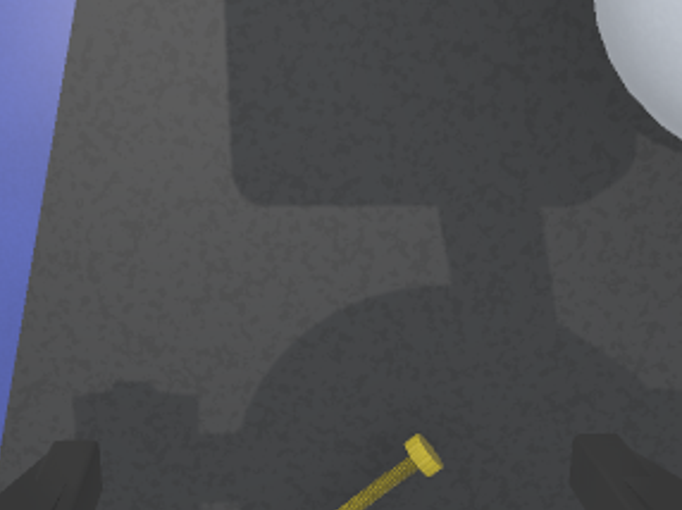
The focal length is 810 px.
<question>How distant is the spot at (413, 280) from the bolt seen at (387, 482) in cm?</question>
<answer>3.7 centimetres</answer>
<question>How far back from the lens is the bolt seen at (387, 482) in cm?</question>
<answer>14.9 centimetres</answer>
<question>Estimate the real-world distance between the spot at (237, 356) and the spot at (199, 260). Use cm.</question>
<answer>1.9 centimetres</answer>
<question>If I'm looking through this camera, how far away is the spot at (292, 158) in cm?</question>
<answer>13.7 centimetres</answer>
